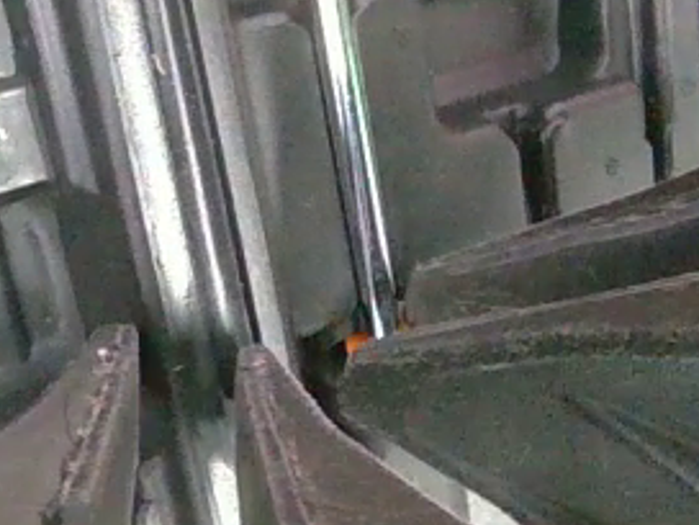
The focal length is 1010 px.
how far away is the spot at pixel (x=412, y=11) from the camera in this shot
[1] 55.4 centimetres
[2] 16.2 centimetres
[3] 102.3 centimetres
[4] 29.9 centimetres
2

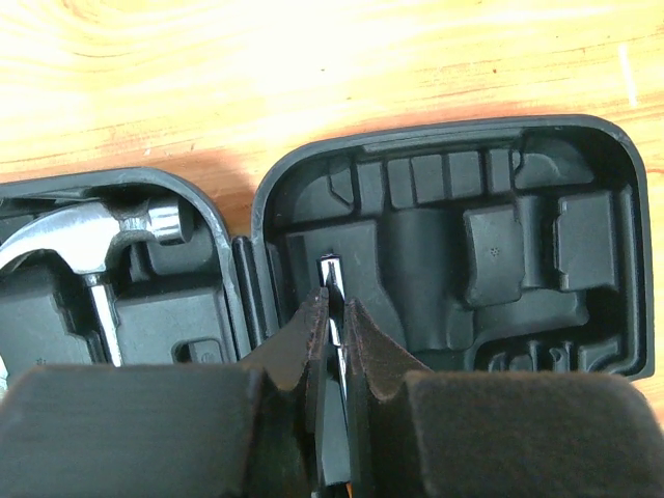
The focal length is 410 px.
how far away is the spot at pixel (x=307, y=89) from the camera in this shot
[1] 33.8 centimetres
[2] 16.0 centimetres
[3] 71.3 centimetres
2

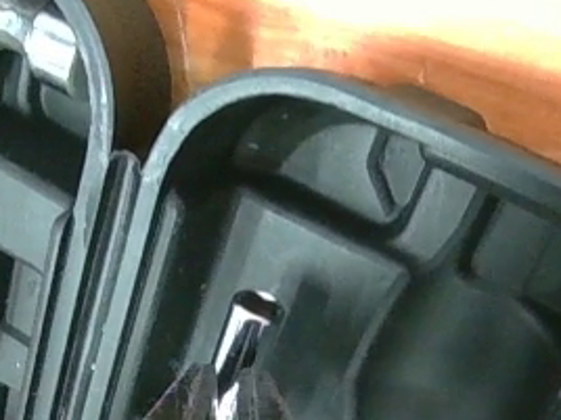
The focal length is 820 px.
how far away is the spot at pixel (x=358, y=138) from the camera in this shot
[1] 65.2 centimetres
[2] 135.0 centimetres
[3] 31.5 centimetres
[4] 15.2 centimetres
4

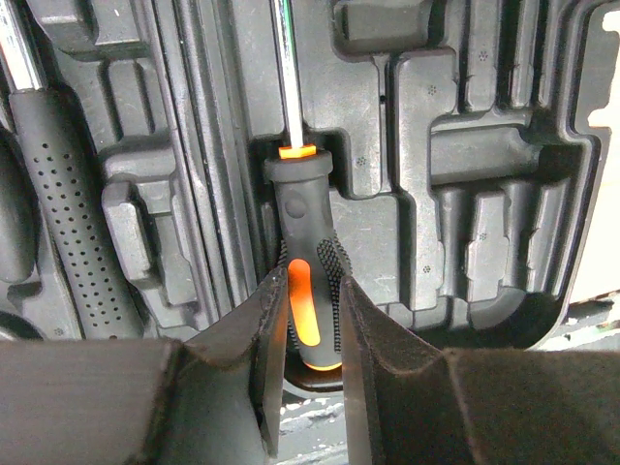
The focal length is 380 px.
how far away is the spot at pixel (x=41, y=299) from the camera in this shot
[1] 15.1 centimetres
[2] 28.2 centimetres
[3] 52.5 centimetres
1

